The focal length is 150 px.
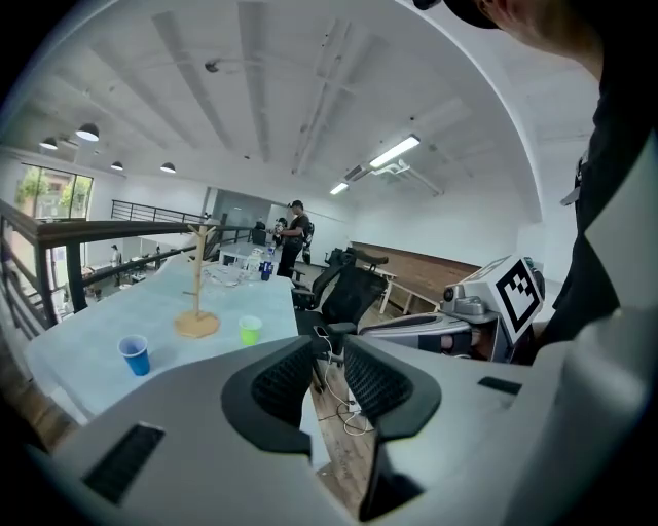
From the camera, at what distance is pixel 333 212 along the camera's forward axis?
6.041m

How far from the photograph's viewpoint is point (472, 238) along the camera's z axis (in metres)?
2.220

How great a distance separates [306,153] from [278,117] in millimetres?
1277

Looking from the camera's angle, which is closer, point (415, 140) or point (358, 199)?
point (415, 140)

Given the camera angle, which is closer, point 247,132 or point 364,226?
point 247,132

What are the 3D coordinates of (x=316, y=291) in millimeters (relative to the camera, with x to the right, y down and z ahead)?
(-134, 394, 1879)

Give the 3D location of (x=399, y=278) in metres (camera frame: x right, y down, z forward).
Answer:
(1.895, 0.521, 3.861)

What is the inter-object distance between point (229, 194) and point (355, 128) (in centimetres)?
487.1

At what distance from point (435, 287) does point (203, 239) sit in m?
3.696

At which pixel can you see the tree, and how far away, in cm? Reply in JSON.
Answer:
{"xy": [197, 298], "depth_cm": 42.9}

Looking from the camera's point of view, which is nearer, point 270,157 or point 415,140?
point 415,140

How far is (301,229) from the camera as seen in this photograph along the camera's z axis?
9.454 feet

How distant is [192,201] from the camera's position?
4539 mm

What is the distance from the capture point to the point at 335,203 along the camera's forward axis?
6.003 m

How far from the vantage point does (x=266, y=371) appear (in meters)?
0.063

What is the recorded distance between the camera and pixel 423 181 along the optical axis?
2690mm

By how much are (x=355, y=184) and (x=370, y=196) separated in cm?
94.9

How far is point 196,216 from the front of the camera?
463.9 centimetres
